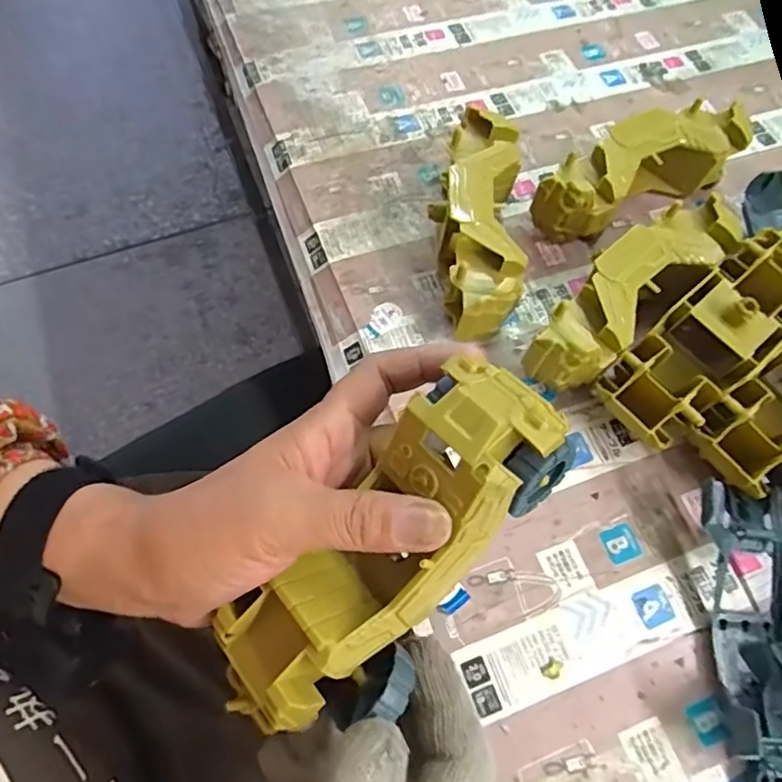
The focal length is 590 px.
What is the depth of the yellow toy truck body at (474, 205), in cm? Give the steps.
Edges: (471, 106), (483, 341)
Physical span ≈ 15.7 cm
Span in pixels = √((483 - 471)² + (341 - 106)²) = 235 px
Depth = focal length × physical span / span in pixels = 590 × 15.7 / 235 = 39.4 cm
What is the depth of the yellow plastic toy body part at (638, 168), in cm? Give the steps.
Edges: (530, 215), (748, 117)
Physical span ≈ 17.0 cm
Span in pixels = √((748 - 530)² + (215 - 117)²) = 239 px
Depth = focal length × physical span / span in pixels = 590 × 17.0 / 239 = 42.0 cm
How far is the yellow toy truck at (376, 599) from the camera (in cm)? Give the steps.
Edges: (534, 390), (232, 709)
Physical span ≈ 17.6 cm
Span in pixels = √((534 - 232)² + (709 - 390)²) = 439 px
Depth = focal length × physical span / span in pixels = 590 × 17.6 / 439 = 23.7 cm
